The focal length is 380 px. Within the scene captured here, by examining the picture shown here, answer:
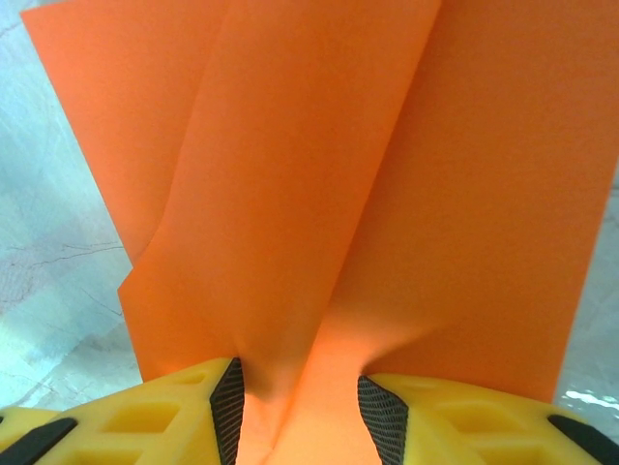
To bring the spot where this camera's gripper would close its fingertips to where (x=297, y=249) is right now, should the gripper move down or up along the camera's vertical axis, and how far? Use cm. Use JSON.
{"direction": "up", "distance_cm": 3.2}

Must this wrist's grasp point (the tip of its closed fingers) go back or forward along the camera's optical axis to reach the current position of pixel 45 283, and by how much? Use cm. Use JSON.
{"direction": "forward", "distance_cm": 2.0}

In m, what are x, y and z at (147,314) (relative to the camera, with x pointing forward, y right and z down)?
(0.092, -0.038, 0.020)

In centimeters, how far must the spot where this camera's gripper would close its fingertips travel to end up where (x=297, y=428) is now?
1.6

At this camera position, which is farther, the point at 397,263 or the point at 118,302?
the point at 118,302

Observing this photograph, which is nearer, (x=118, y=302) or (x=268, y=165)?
(x=268, y=165)

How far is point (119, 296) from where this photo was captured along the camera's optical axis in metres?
0.094

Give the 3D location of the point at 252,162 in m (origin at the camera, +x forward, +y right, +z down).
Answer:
(0.065, -0.009, -0.012)

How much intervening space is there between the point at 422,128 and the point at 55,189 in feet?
0.262

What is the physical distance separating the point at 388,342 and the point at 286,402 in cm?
3.3

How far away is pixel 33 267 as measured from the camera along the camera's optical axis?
0.363 ft

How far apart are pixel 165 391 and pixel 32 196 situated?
0.058m

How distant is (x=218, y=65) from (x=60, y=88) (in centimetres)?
3.3

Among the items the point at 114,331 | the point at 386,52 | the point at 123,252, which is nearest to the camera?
the point at 386,52

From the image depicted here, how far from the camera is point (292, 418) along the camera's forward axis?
0.313 ft

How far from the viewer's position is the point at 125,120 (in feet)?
0.229

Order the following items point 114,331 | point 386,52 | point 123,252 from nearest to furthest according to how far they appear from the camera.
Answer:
1. point 386,52
2. point 123,252
3. point 114,331

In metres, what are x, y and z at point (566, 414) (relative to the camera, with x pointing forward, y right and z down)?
(0.063, 0.044, 0.030)

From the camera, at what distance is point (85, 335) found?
12.1 centimetres

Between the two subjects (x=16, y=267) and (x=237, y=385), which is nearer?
(x=237, y=385)

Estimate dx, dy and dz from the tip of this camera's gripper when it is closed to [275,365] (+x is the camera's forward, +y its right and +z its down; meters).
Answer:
(-0.007, -0.008, -0.005)

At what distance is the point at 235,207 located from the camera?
2.75 inches

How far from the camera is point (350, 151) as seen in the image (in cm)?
6.0

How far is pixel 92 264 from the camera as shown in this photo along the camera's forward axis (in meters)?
0.096

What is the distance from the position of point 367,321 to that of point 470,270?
0.071 ft

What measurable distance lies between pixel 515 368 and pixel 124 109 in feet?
0.280

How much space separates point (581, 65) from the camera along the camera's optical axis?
4.7cm
